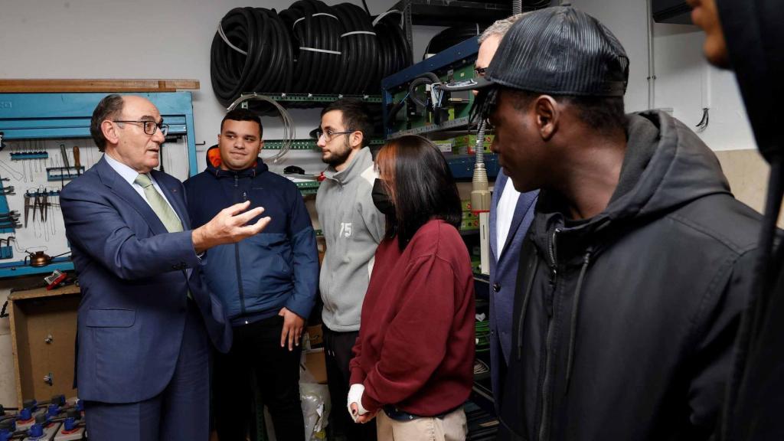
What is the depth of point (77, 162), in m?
3.283
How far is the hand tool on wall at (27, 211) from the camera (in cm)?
322.9
